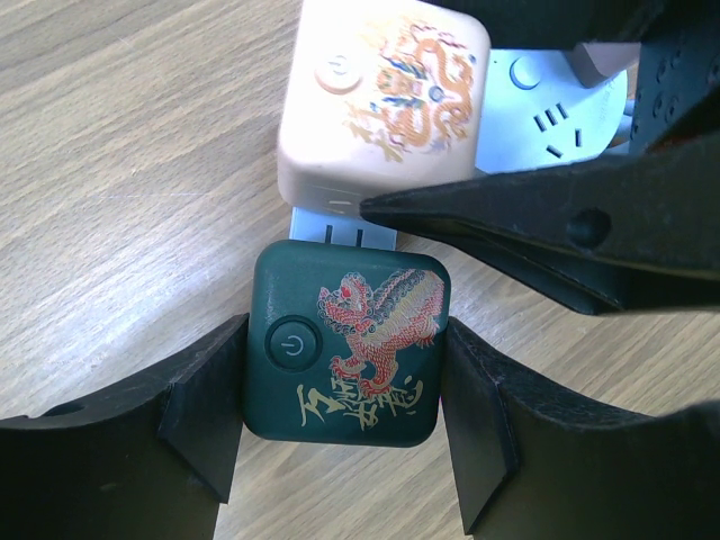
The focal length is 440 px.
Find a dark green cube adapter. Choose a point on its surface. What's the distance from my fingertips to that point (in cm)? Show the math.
Where the fingertips would meet: pixel (345, 324), depth ≈ 14.9 cm
Dark green cube adapter: pixel (349, 321), depth ≈ 12.0 cm
Ahead = object depth - fingertip depth = 12.0 - 14.9 = -2.9 cm
Right of the fingertips ≈ 0.2 cm
Down from the fingertips ≈ -0.4 cm
Straight-line distance = √(ahead² + right² + down²) = √((-2.9)² + 0.2² + (-0.4)²) = 2.9 cm
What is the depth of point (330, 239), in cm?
14.9
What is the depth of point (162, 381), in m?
0.09
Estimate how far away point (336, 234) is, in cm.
14.9
